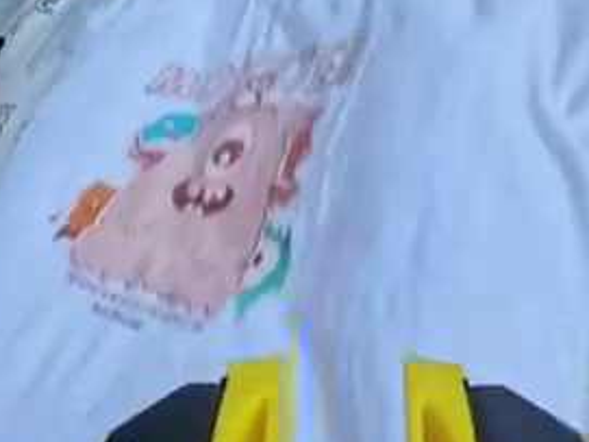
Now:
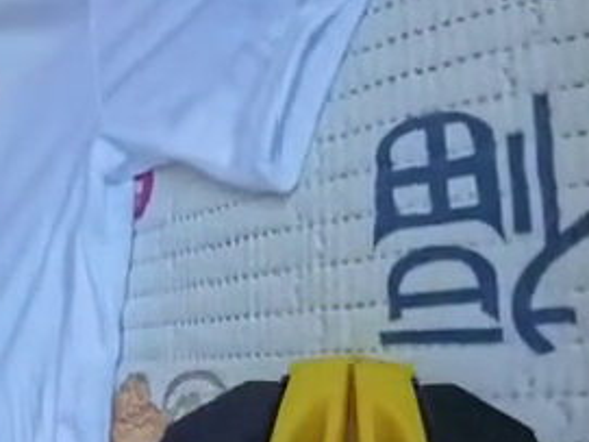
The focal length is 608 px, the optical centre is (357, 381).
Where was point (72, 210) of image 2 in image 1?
[525, 255]
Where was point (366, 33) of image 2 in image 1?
out of view
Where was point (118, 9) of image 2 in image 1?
out of view
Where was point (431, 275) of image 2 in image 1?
out of view
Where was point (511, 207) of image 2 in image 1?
out of view
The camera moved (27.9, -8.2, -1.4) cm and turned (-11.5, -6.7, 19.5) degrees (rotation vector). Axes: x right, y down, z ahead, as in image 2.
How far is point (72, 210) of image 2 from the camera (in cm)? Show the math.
Same point in image 1: (525, 255)
Lens distortion: too large to triangulate
Depth by eye ≈ 34.7 cm
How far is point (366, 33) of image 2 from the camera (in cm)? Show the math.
Same point in image 1: out of view, so can't triangulate
Depth by eye ≈ 22.8 cm
